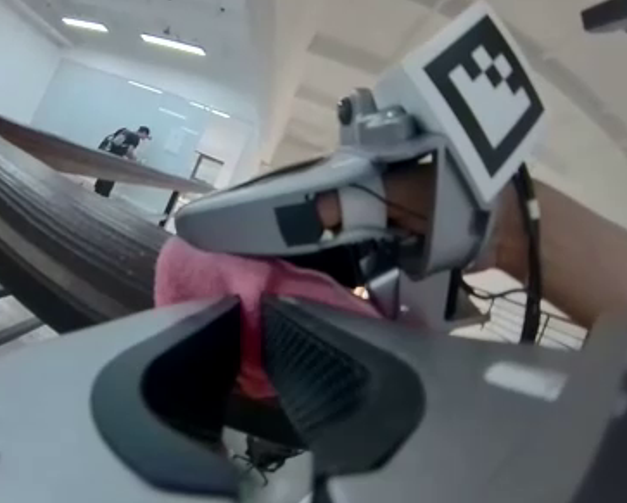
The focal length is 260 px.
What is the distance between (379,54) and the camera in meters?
3.098

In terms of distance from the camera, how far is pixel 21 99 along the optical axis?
251.6 centimetres

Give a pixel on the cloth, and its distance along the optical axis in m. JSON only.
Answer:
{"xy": [215, 277], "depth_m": 0.121}

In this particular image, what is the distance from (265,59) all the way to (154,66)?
4092mm

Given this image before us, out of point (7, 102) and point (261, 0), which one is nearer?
point (261, 0)

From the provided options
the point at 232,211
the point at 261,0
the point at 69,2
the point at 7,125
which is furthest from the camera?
the point at 69,2

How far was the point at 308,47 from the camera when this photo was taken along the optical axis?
3.094 meters

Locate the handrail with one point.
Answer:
[14,203]

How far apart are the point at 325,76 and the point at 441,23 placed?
2116 mm

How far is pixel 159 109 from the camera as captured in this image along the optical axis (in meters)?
3.723

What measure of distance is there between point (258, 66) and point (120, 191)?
3641 millimetres

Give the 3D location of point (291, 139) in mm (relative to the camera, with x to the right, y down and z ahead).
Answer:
(-524, -3014, 6683)

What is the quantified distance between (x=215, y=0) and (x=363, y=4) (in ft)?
7.195

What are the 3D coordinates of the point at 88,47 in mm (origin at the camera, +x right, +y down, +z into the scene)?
(-4723, -4146, 3077)

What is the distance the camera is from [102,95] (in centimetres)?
334.1

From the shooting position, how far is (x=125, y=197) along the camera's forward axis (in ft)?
12.280

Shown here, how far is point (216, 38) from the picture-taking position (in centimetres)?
325.9

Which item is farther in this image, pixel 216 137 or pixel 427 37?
pixel 216 137

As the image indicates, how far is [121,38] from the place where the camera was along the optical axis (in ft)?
10.260
